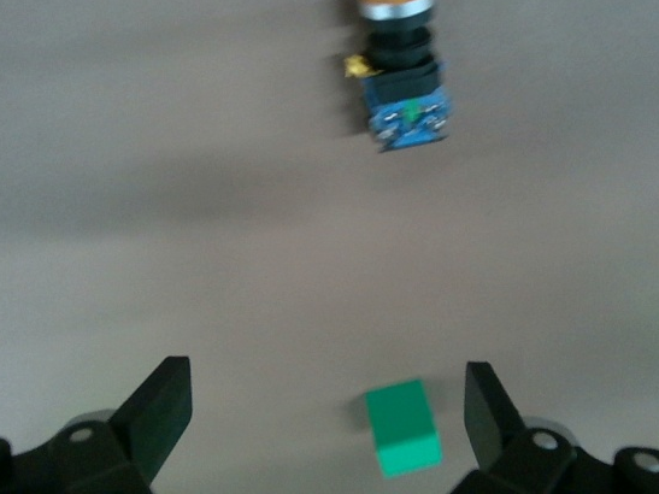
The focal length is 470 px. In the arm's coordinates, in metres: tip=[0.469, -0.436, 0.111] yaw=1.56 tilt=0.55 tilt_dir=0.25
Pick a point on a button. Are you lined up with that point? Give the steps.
Button: pixel (400, 54)
Where the gripper would land: (304, 199)
Gap right in the picture ≈ 0.045 m
Gap up in the picture ≈ 0.086 m
Picture right, in the arm's axes = (cos(yaw), sin(yaw)) = (cos(1.56), sin(1.56)) = (0.011, 1.000)
Picture up, in the arm's axes = (-sin(yaw), cos(yaw)) = (-1.000, 0.011)
Move = gap right × picture right + gap up × picture up = 0.045 × (0.011, 1.000) + 0.086 × (-1.000, 0.011) = (-0.086, 0.046) m
Goal = tip + move = (0.469, -0.436) + (-0.086, 0.046) = (0.383, -0.390) m
Distance to move = √((-0.086)² + 0.046²) = 0.098 m
Lined up (within 0.02 m)? 0.098 ≥ 0.02, so no
